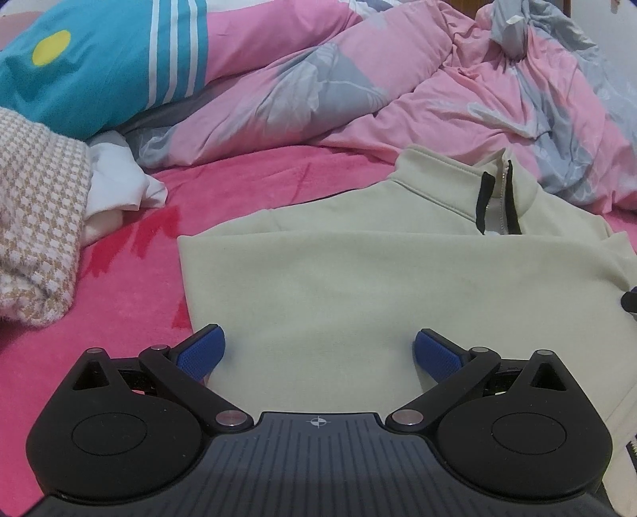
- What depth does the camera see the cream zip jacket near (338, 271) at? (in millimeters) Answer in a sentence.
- From the lens, the cream zip jacket near (338, 271) is about 167 mm away.
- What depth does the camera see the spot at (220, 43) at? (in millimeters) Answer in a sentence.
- From the lens, the spot at (220, 43) is about 277 mm away.
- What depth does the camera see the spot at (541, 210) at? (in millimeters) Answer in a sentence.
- From the lens, the spot at (541, 210) is about 237 mm away.
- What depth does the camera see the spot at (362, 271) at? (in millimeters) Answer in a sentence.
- From the lens, the spot at (362, 271) is about 168 mm away.
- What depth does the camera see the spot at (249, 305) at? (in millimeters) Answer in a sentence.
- From the lens, the spot at (249, 305) is about 147 mm away.
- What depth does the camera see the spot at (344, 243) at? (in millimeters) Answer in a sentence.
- From the lens, the spot at (344, 243) is about 181 mm away.
